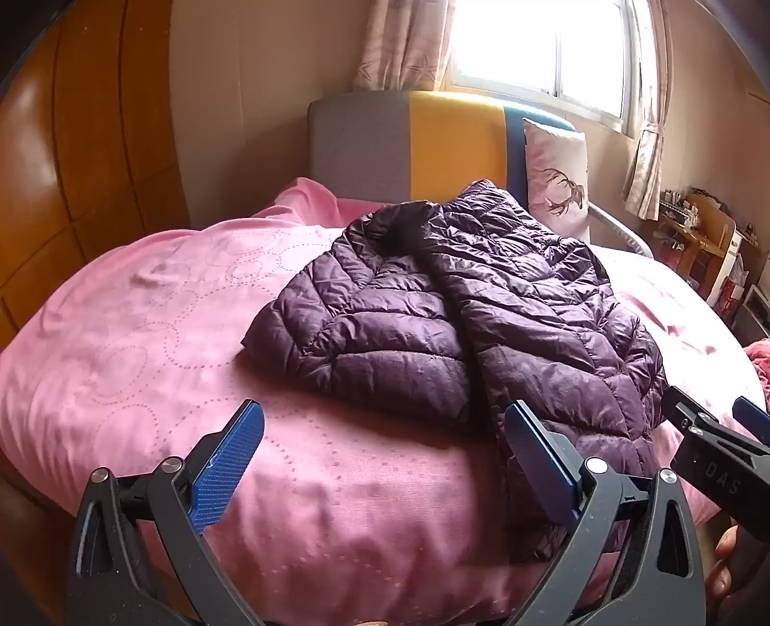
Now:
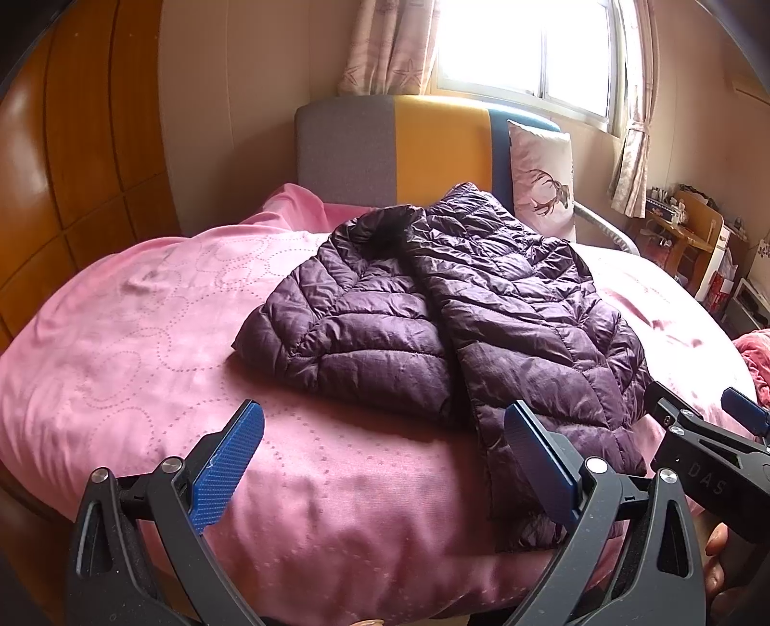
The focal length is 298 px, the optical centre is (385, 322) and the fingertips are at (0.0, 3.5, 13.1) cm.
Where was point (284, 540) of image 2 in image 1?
[293, 547]
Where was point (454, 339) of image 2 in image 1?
[473, 342]
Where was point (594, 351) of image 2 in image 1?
[615, 357]
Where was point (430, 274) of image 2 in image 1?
[448, 273]
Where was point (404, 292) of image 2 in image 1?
[421, 291]
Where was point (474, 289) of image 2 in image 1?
[494, 290]
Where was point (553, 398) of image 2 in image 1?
[575, 407]
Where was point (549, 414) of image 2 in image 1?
[571, 423]
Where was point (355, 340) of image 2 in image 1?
[371, 340]
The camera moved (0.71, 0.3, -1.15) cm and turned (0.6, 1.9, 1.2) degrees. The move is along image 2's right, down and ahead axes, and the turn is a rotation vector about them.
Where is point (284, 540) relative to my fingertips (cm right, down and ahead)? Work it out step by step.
Same point in image 1: (293, 547)
Lens distortion: too large to triangulate
Depth by eye ≈ 16.7 cm
Right of the camera ≈ -7.5 cm
Down from the camera ≈ 16.1 cm
Offset = (right, down, depth) - fingertips = (-7.5, 16.1, 16.7) - (0.0, 3.5, 13.1) = (-7.5, 12.6, 3.6) cm
Would closing now pinch that exact spot? no
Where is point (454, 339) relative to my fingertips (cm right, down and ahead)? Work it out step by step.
Same point in image 1: (473, 342)
Lens distortion: too large to triangulate
Depth by eye ≈ 27.0 cm
Right of the camera ≈ 6.4 cm
Down from the camera ≈ 1.6 cm
Offset = (right, down, depth) - fingertips = (6.4, 1.6, 27.0) - (0.0, 3.5, 13.1) = (6.4, -1.9, 13.9) cm
Would closing now pinch that exact spot? no
